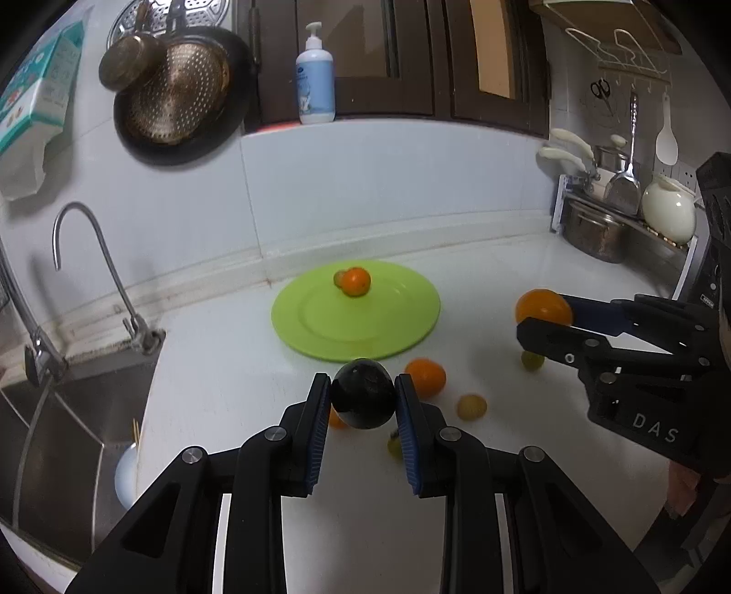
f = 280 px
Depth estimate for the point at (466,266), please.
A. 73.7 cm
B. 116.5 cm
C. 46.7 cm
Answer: C
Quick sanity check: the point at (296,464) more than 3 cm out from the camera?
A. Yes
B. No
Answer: A
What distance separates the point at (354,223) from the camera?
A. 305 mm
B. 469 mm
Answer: B
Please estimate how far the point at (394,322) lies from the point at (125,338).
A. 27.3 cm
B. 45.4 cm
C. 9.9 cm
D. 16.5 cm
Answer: B
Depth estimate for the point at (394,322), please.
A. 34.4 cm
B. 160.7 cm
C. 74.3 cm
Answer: A
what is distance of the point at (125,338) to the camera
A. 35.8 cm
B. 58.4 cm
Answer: A
